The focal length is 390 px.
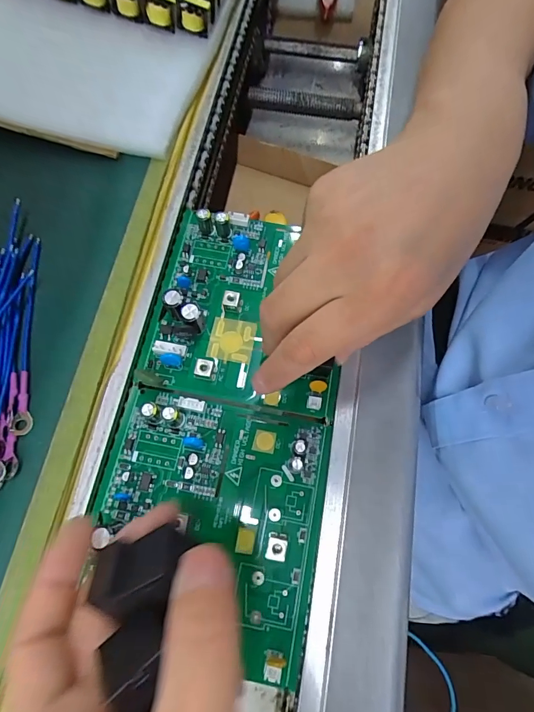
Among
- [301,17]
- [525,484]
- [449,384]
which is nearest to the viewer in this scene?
[525,484]

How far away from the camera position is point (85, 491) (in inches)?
8.28

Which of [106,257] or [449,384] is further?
[106,257]

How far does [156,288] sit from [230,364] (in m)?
0.07

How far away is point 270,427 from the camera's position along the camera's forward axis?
22.8 cm

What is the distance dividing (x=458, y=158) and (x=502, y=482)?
0.514 ft

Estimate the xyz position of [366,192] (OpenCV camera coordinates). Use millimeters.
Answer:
(41, -67, 158)

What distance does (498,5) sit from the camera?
0.778 ft

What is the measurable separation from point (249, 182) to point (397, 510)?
362 mm

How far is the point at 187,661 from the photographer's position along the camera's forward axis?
0.348 ft

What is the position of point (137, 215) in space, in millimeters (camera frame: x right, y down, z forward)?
(-85, -92, 254)

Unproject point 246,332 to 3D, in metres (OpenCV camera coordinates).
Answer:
(-0.013, -0.015, 0.247)

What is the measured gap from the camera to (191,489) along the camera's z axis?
21.7 centimetres

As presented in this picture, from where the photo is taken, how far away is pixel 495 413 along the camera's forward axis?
0.20 meters

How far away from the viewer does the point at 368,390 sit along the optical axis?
0.733 ft

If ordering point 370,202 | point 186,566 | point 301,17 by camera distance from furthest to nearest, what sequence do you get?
point 301,17
point 370,202
point 186,566

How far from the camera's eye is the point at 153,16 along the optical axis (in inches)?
11.48

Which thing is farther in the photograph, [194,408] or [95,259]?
[95,259]

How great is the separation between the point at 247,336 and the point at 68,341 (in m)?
0.12

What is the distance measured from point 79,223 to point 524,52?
0.29 metres

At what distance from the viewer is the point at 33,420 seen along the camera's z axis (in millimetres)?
218

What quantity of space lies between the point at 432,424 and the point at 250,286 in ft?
0.48

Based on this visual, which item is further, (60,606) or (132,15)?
(132,15)
